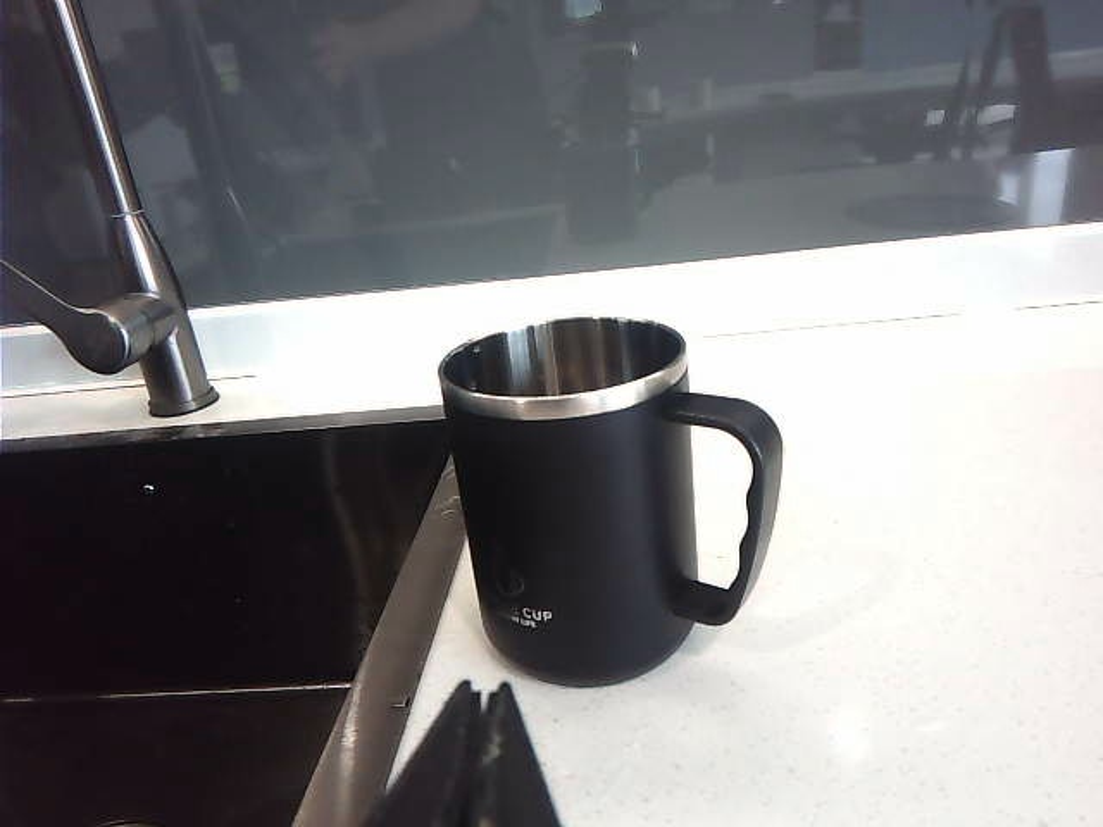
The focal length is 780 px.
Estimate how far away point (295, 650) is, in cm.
55.5
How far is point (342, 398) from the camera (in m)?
0.566
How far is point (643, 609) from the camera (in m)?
0.260
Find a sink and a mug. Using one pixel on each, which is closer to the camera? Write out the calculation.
Sink: pixel (192, 552), depth ≈ 53.0 cm
Mug: pixel (579, 500), depth ≈ 23.9 cm
Compare the depths: 23.9 < 53.0
Closer to the camera: mug
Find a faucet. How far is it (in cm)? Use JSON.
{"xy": [123, 207], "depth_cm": 53.6}
